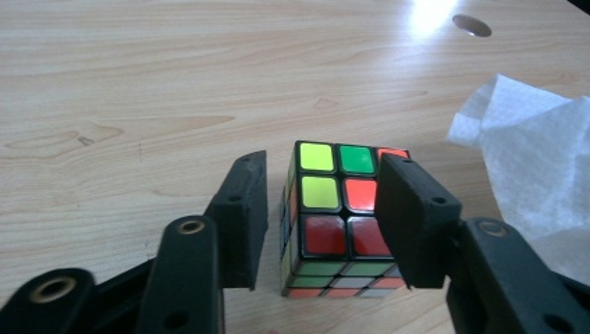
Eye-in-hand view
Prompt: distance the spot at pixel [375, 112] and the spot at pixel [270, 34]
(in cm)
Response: 12.7

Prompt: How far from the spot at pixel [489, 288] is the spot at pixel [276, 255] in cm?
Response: 12.0

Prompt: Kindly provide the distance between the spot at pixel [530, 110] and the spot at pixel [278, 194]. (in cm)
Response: 14.0

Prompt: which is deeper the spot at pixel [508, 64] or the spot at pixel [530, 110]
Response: spot at pixel [508, 64]

